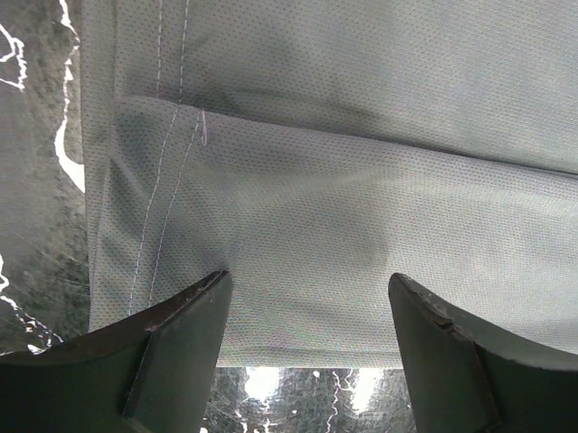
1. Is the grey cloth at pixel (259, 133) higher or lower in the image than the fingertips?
higher
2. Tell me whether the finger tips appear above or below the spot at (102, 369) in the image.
above
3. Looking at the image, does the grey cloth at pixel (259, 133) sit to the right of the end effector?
no
